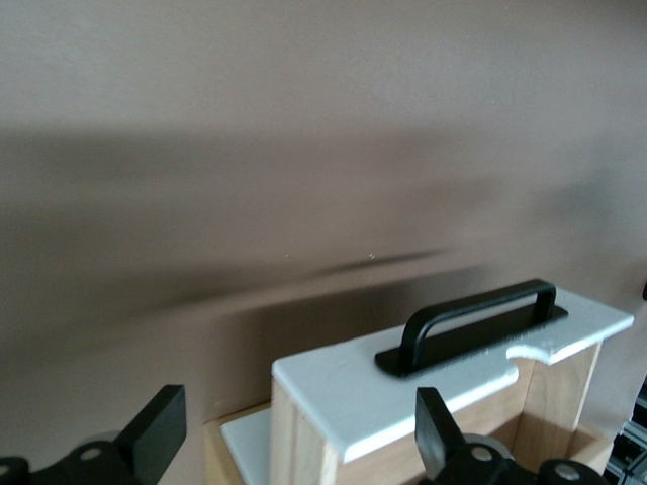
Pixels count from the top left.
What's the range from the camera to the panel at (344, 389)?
23.3 cm

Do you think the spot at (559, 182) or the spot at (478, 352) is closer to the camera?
the spot at (478, 352)

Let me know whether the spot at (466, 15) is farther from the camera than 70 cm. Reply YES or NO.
NO

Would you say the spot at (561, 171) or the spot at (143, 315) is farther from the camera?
the spot at (561, 171)

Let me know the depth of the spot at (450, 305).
27.7 cm

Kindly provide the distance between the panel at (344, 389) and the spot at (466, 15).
37.9 cm

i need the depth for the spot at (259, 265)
34.8 cm

